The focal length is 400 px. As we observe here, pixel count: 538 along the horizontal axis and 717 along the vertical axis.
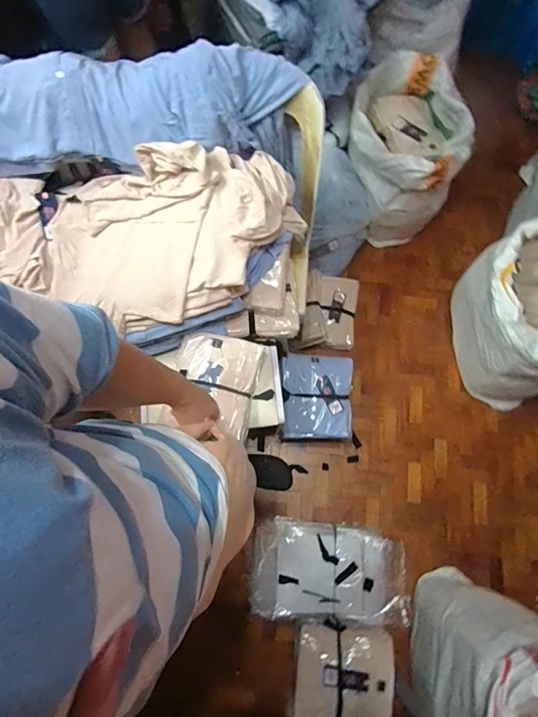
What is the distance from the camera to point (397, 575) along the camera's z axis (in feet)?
3.80

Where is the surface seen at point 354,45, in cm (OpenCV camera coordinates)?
(23.2, -85.3, 107.7)

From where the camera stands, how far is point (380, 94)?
4.348ft

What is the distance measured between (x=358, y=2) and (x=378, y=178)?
1.521ft

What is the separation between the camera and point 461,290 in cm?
137.6

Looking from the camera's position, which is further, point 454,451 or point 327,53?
point 454,451

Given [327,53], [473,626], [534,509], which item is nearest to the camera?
[473,626]

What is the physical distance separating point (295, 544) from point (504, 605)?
0.56m

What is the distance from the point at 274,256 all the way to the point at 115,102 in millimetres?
463

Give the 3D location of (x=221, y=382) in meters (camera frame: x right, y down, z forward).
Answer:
(-0.118, 0.058, 0.976)

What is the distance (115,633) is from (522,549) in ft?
4.82

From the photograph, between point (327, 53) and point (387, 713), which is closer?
point (387, 713)

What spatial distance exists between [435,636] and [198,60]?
1.53 m

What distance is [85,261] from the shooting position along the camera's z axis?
93.3cm

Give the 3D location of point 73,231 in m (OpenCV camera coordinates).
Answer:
(-0.459, -0.299, 0.927)

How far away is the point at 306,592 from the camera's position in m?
1.14

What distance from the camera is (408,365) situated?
142.9cm

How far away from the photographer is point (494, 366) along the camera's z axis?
1.25 m

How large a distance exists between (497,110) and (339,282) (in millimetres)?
1146

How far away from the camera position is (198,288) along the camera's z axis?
2.866 feet

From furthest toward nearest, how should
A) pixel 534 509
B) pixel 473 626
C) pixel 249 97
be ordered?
pixel 534 509 → pixel 473 626 → pixel 249 97

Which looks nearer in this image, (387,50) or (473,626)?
(473,626)

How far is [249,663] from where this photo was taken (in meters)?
1.18
